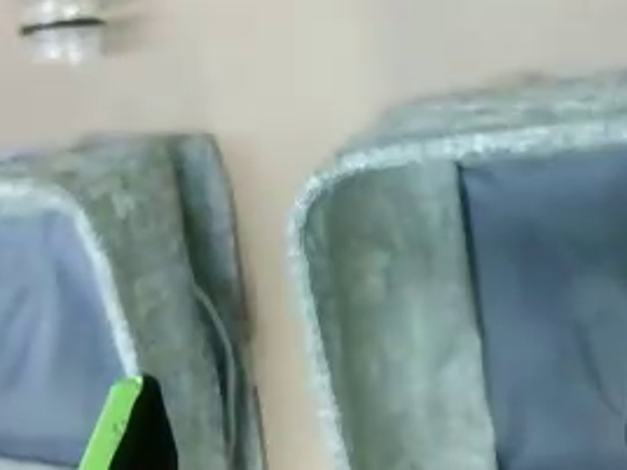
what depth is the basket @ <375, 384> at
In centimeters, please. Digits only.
35.7

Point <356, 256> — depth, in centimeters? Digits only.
33.7

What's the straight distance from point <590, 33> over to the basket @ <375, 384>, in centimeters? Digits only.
17.4

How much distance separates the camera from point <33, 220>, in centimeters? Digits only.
45.8

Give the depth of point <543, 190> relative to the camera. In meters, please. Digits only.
0.352

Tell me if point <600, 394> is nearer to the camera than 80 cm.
Yes.

